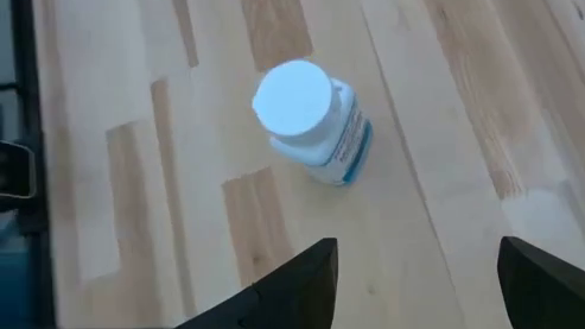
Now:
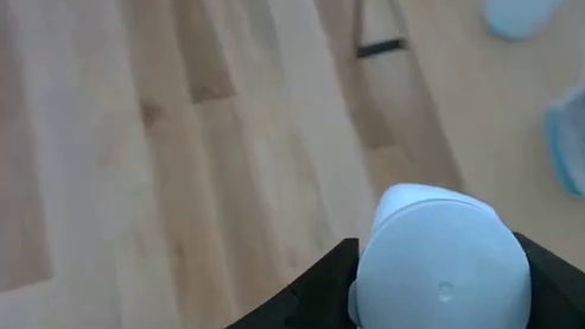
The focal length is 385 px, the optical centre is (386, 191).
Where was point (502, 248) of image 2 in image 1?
moved
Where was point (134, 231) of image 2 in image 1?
[390, 0]
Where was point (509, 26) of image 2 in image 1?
out of view
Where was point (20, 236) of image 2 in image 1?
[279, 18]
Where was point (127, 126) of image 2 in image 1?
out of view
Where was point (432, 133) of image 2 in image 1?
out of view
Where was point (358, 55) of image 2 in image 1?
out of view
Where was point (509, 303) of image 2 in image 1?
moved
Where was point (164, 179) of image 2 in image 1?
out of view
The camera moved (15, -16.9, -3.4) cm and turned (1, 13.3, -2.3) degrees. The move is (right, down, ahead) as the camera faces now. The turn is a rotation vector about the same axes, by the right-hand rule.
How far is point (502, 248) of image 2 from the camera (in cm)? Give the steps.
Match in image 1: it moved, so can't triangulate
Depth: about 8.3 cm
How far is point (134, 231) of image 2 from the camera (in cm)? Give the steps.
Match in image 1: (390, 0)
Lens distortion: small
With the camera's turn undone = (390, 0) rotated by (-1, -13.3, 2.3) degrees = (307, 3)
Parallax in y = 3 - 231 = -228 px
Pixels from centre = 3 - 191 = -188 px
Depth = (focal length * move down - pixels from centre * move ahead) / parallax = (385 * (-16.9) - (-188) * (-3.4)) / (-228) = (-6506.5 - 639.2) / (-228) = -7145.7 / (-228) = 31.3 cm
